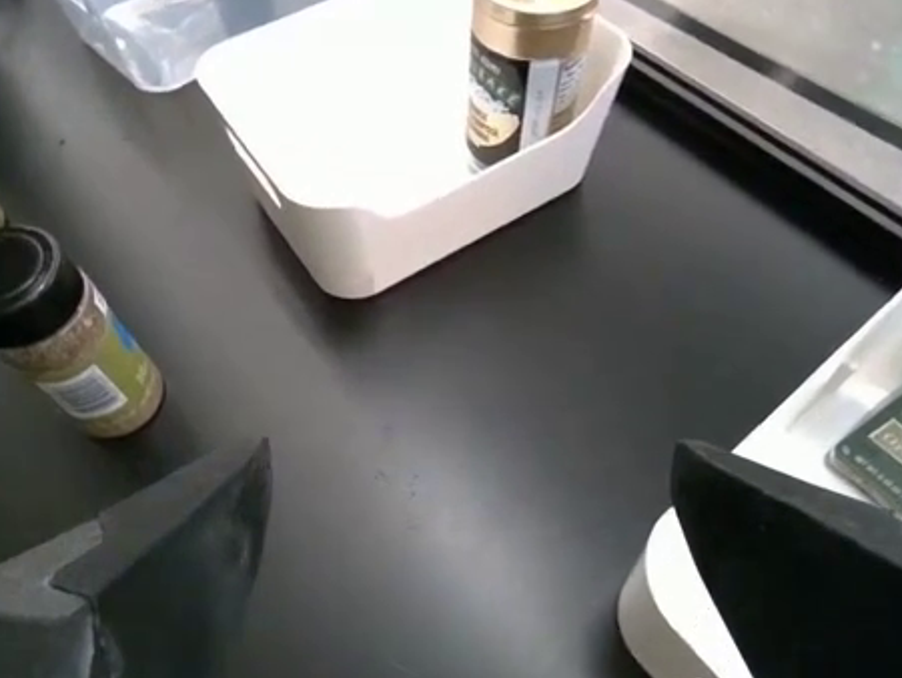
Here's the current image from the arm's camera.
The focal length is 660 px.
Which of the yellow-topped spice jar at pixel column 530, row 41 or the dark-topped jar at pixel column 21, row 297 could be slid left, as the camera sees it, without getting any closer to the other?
the dark-topped jar
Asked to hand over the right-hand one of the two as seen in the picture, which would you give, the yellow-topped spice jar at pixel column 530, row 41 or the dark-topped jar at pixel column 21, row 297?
the yellow-topped spice jar
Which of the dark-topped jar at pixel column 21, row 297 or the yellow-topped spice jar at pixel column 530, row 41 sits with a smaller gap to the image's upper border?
the yellow-topped spice jar
